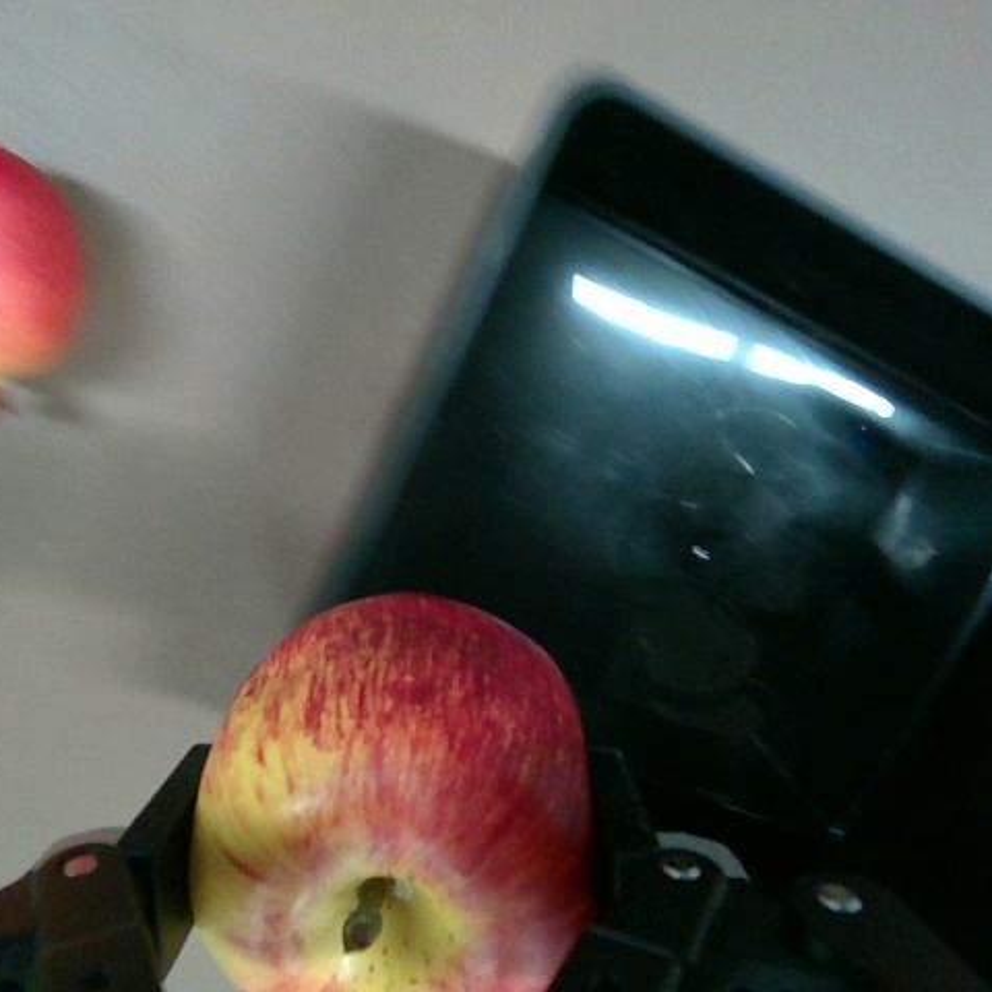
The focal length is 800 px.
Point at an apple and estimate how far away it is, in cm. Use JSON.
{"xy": [391, 835], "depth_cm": 10.8}
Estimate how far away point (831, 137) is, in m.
0.315
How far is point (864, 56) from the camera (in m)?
0.308
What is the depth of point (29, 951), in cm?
10.2
